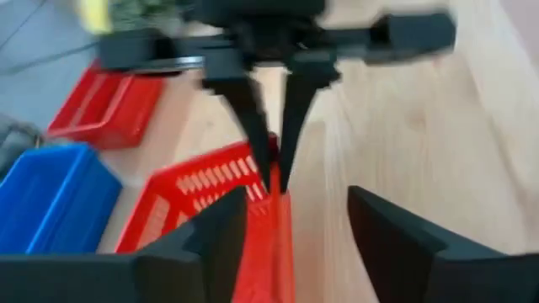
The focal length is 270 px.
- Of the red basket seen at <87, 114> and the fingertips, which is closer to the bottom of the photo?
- The fingertips
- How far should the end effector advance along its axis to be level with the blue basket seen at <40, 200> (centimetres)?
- 20.0 cm
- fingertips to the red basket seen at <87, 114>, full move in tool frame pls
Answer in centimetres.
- 29.0 cm left, 2.7 cm down and 30.6 cm forward
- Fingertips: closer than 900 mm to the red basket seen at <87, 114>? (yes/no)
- Yes
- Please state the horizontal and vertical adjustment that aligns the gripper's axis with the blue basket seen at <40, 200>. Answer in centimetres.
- 30.2 cm left and 11.5 cm down
